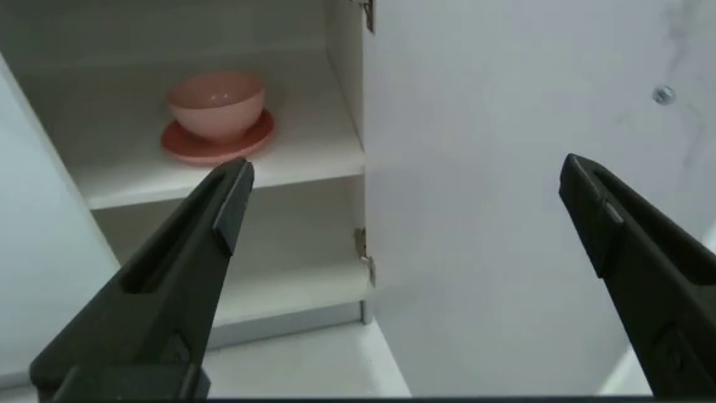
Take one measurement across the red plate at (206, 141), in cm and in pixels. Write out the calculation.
Physical span ≈ 15.4 cm
Edge pixels: (161, 147), (272, 133)
Apparent span = √((272 - 161)² + (147 - 133)²) = 112 px
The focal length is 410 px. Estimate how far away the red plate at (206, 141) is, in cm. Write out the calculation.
Depth = focal length · physical span / apparent span = 410 · 15.4 / 112 = 56.4 cm
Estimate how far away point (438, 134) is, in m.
0.342
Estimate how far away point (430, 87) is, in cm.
33.4
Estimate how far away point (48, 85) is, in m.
0.724
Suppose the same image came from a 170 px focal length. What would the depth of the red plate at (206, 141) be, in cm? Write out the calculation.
Depth = focal length · physical span / apparent span = 170 · 15.4 / 112 = 23.4 cm
